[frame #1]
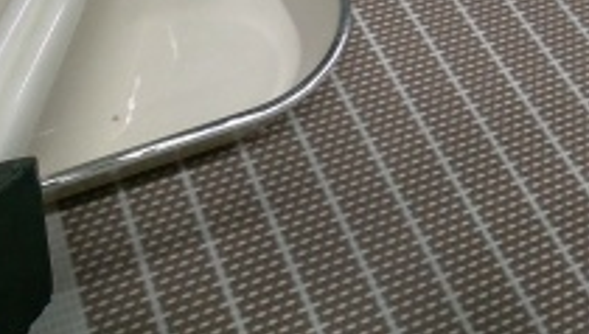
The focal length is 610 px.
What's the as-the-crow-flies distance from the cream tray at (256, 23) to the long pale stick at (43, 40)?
4.7 centimetres
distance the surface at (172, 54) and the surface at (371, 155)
4.9 centimetres
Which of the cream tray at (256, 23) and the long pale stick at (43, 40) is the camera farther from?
the cream tray
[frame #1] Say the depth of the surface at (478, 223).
12.2 centimetres
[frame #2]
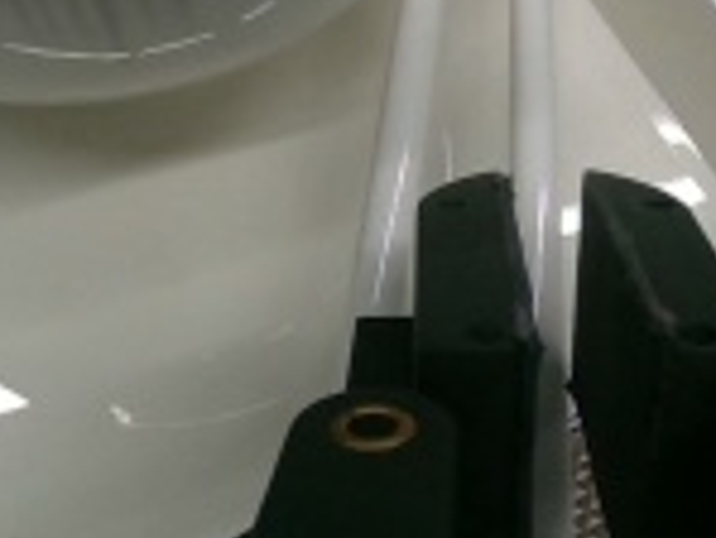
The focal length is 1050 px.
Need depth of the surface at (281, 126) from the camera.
15.7 centimetres
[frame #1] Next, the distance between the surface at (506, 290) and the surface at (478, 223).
1.4 centimetres
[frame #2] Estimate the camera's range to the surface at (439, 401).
7.7 centimetres
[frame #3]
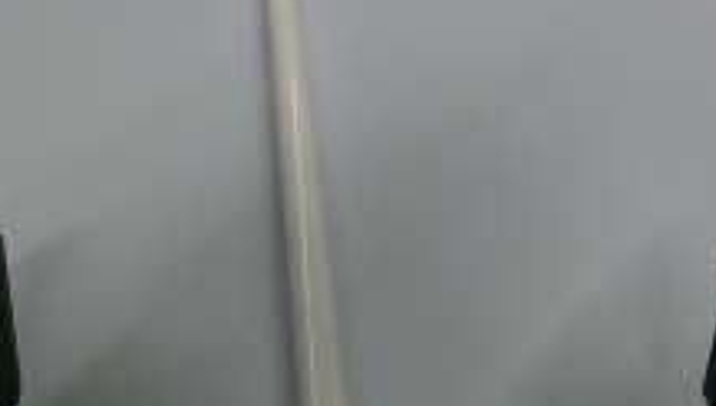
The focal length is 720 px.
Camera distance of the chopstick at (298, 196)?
12.3 centimetres
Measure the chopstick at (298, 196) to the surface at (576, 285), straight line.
4.9 centimetres
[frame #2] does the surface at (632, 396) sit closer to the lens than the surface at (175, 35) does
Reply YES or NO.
YES
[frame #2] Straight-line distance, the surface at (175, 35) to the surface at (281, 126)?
4.4 centimetres
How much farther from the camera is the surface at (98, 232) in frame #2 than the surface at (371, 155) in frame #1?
2.1 centimetres
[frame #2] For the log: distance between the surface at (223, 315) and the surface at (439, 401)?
6.9 centimetres
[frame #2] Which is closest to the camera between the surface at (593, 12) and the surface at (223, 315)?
the surface at (223, 315)
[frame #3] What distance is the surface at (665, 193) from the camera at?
13.4 centimetres
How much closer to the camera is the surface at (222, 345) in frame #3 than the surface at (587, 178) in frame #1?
2.0 centimetres
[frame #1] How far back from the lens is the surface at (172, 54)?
13.4 centimetres
